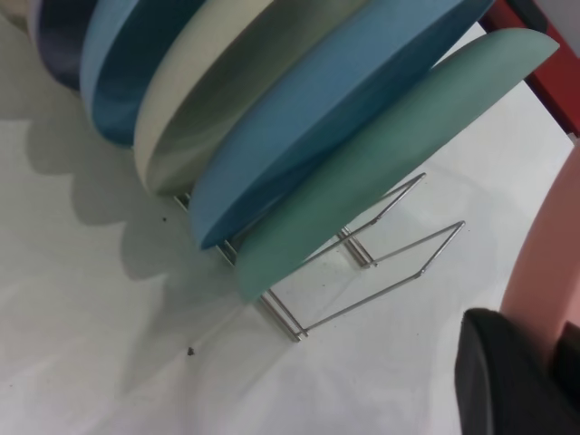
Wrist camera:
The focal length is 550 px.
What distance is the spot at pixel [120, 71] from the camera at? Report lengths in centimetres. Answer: 22.6 cm
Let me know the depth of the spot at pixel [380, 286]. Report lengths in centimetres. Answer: 38.4 cm
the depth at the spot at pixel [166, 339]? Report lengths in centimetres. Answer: 29.2 cm
